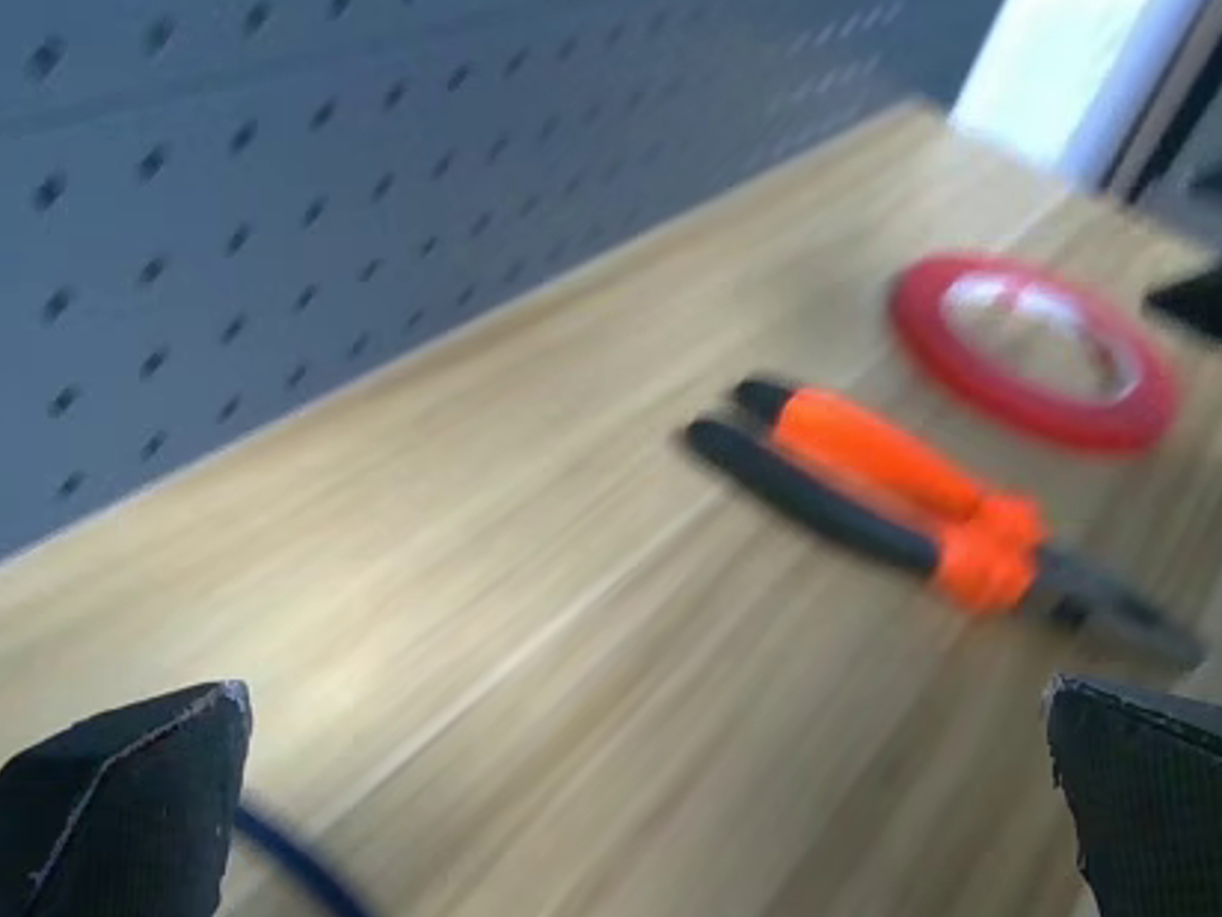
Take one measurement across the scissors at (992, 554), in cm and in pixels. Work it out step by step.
Actual span: about 15.2 cm
Edge pixels: (735, 411), (1193, 666)
Span in the image = sqrt((1193 - 735)^2 + (666 - 411)^2) = 524 px
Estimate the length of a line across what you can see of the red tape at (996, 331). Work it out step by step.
Actual span: about 11.4 cm
Edge pixels: (897, 282), (1173, 420)
Span in the image = sqrt((1173 - 897)^2 + (420 - 282)^2) = 309 px
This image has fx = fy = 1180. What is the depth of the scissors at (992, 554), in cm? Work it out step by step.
Distance = focal length * actual span / span in the image = 1180 * 15.2 / 524 = 34.2 cm
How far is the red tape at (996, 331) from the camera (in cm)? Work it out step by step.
Distance = focal length * actual span / span in the image = 1180 * 11.4 / 309 = 43.5 cm
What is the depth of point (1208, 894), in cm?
7.7
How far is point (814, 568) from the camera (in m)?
0.328
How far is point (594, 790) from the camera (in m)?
0.258
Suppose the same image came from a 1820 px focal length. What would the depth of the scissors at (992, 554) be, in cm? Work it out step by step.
Distance = focal length * actual span / span in the image = 1820 * 15.2 / 524 = 52.8 cm
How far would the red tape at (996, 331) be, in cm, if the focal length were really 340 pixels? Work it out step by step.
Distance = focal length * actual span / span in the image = 340 * 11.4 / 309 = 12.5 cm
